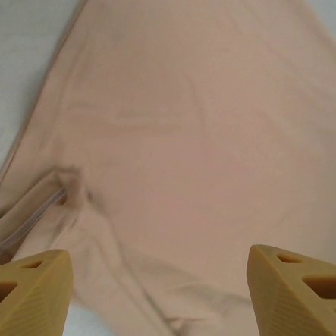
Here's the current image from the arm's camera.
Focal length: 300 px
[request] The tan cloth located at [203, 124] — how far ahead of the fingertips along the approach axis? A rough figure will do. Reply in plain English.
[reply] The approach-axis offset between the TCP and the tan cloth located at [203, 124] is 0.18 m.
[request] Check whether the tan cloth located at [203, 124] lies right of the TCP.
[reply] yes
